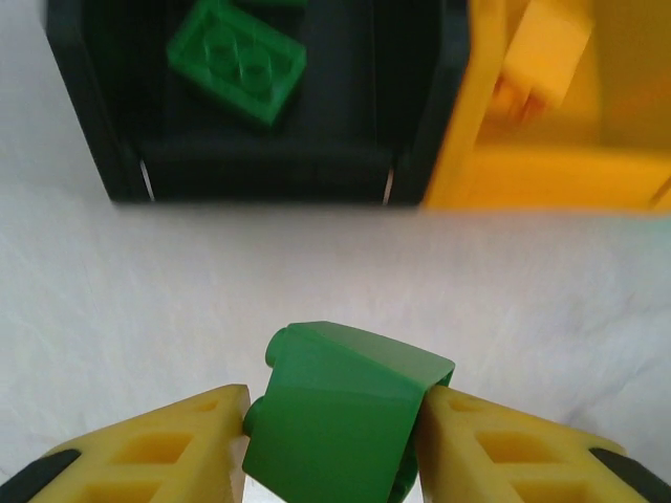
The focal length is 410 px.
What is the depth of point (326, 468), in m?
0.078
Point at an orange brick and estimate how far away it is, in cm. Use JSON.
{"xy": [540, 58], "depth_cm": 17.6}
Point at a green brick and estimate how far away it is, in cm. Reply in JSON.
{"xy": [236, 58], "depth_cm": 16.9}
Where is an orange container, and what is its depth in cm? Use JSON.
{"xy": [545, 173], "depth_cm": 16.3}
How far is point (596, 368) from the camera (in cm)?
20.7
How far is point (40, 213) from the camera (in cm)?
17.8
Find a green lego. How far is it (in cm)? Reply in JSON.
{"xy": [341, 414], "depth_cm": 7.9}
